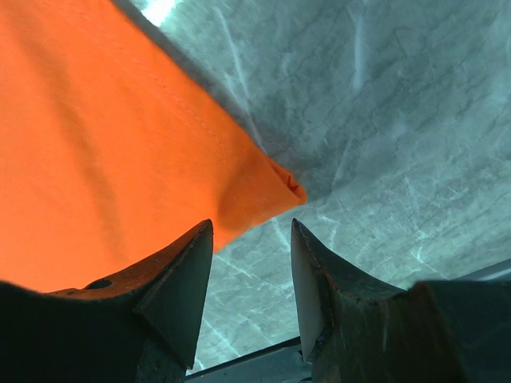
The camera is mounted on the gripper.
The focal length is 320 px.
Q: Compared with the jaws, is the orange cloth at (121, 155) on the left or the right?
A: Left
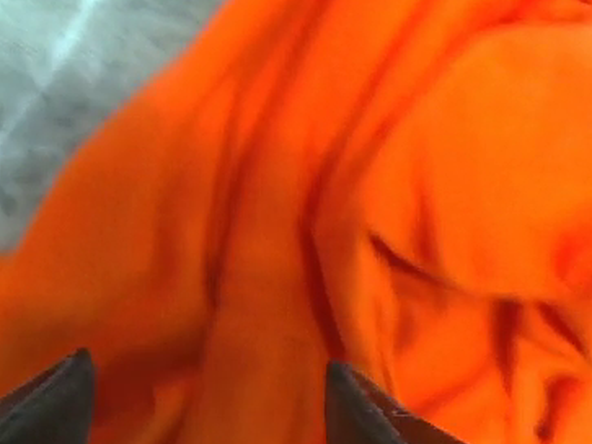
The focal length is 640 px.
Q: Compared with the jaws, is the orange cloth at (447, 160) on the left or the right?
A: Right
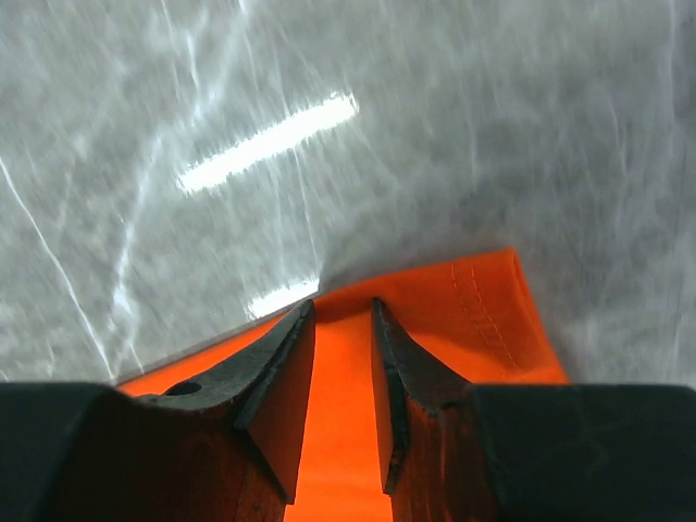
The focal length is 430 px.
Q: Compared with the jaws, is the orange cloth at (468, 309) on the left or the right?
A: Right
